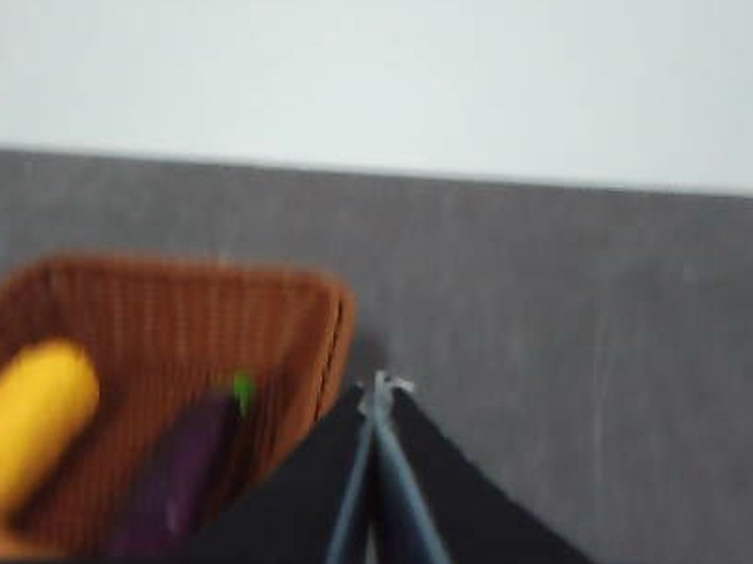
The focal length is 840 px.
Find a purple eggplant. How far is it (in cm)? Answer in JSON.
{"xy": [171, 493], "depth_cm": 35.0}
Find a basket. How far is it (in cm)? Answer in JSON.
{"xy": [167, 330], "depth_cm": 49.3}
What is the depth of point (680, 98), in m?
0.744
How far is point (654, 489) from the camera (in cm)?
44.4
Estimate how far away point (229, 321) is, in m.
0.492
